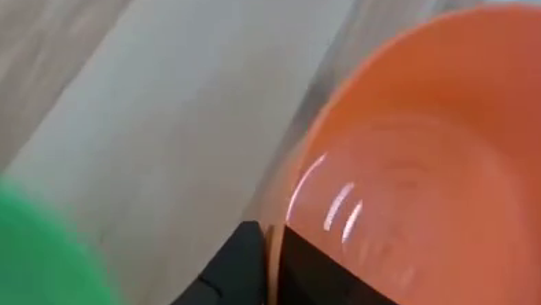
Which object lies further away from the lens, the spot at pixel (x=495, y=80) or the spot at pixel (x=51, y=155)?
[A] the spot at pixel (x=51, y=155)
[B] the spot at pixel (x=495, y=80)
[A] the spot at pixel (x=51, y=155)
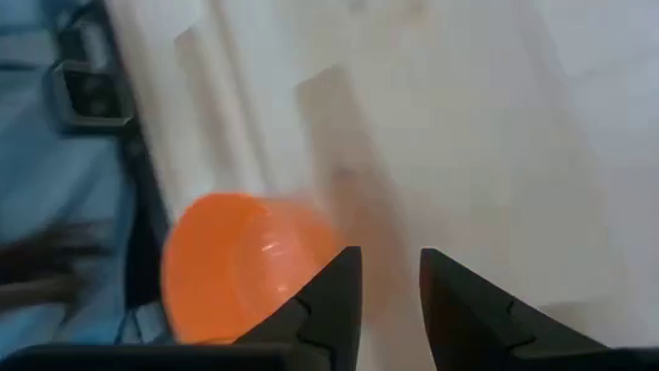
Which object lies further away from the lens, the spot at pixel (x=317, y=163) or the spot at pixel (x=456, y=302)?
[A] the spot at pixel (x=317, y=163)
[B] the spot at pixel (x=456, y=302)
[A] the spot at pixel (x=317, y=163)
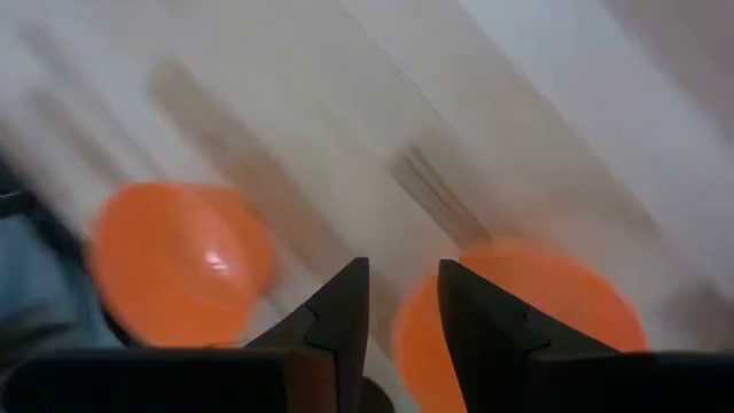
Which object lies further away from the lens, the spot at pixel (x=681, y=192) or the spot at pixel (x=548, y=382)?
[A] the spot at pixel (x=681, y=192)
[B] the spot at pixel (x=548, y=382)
[A] the spot at pixel (x=681, y=192)
